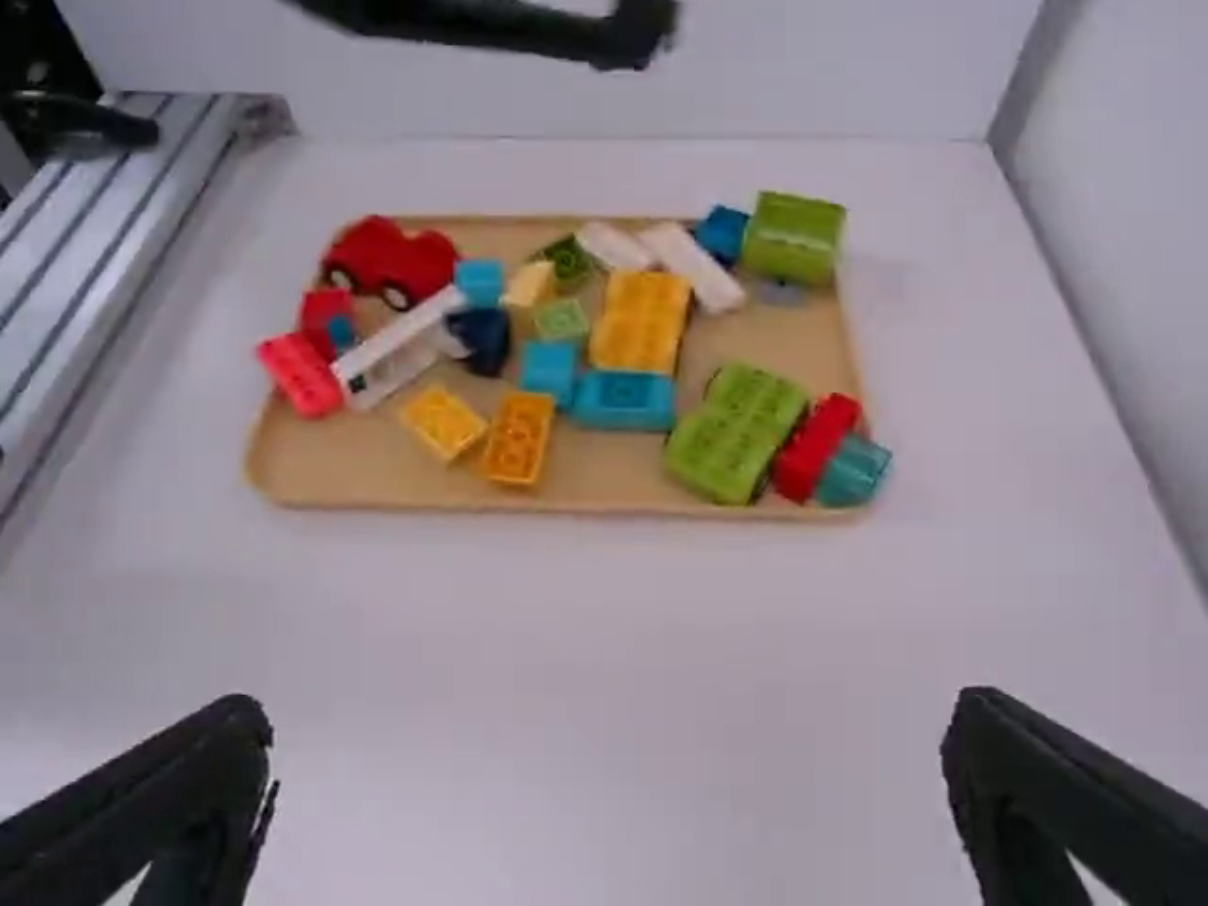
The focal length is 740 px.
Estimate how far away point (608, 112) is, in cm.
65.4
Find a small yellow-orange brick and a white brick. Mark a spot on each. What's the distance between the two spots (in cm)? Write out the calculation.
Small yellow-orange brick: pixel (444, 421), depth: about 44.5 cm
White brick: pixel (402, 350), depth: about 47.2 cm
Offset across the image: about 5.7 cm
Depth offset = 47.2 - 44.5 = 2.7 cm
Distance = sqrt(offset across the image^2 + depth offset^2) = sqrt(5.7^2 + 2.7^2) = 6.3 cm
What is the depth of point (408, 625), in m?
0.396
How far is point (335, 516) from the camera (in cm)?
43.6
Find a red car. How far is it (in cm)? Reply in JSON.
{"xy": [387, 261], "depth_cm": 52.3}
